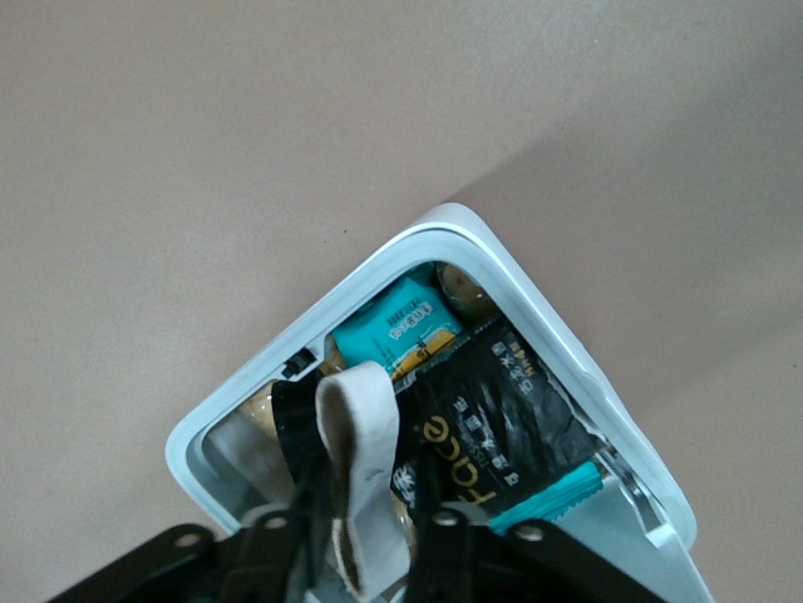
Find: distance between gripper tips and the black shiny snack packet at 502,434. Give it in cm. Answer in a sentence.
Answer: The Euclidean distance from the gripper fingertips to the black shiny snack packet at 502,434 is 4.7cm.
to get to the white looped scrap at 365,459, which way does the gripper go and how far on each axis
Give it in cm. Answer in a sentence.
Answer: The gripper-frame move from the fingertips to the white looped scrap at 365,459 is 0.1cm left, 1.4cm up and 1.4cm back.
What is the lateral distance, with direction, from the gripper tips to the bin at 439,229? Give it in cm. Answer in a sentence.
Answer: Centering the tool tip on the bin at 439,229 calls for a sideways translation of 2.1cm right.
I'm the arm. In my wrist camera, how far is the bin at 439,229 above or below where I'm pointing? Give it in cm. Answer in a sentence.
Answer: In the wrist view, the vertical jog that puts the tool tip in line with the bin at 439,229 is 8.3cm up.
